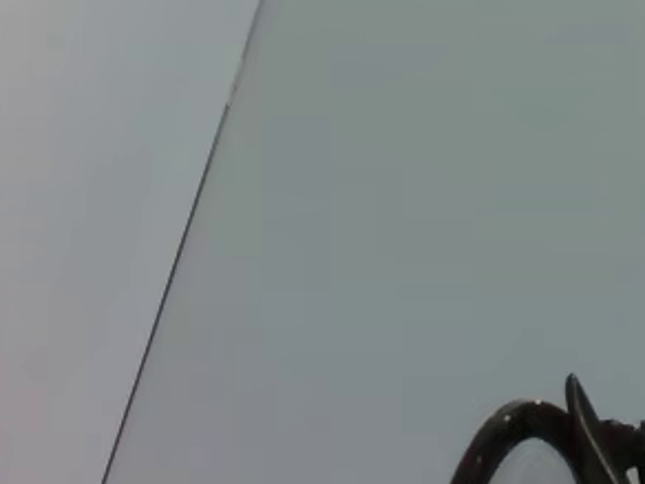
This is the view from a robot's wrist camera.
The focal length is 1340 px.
| further back: the spot at <87, 16> or the spot at <557, 140> | spot at <557, 140> |
| which farther the spot at <40, 45> or the spot at <407, 151> | spot at <407, 151> |
| the spot at <440, 32> depth estimate (cm) | 104.6 |
| line length the spot at <224, 359> to the spot at <440, 32> (cm) | 30.8 |
| the spot at <531, 166> distance from viewpoint (cm) | 99.1 |
| est. distance the spot at <531, 166> to the spot at <557, 140> (cm) | 3.1 |
| the spot at <40, 45> to the spot at <87, 16> dist (cm) | 5.4 |
| distance from camera to the spot at <224, 359> (cm) | 95.3 |
